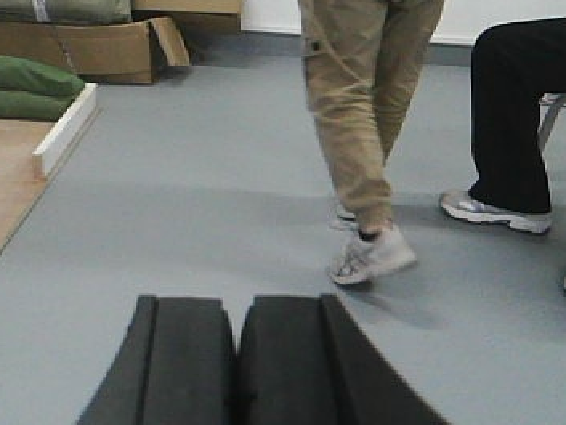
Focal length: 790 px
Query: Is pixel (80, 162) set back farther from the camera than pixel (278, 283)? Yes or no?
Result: Yes.
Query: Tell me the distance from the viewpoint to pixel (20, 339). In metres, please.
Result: 1.62
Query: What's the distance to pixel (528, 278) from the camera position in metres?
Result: 2.01
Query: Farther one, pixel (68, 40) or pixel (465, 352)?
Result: pixel (68, 40)
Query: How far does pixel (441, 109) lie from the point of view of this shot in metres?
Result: 3.09
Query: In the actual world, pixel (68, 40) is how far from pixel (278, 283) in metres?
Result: 1.59
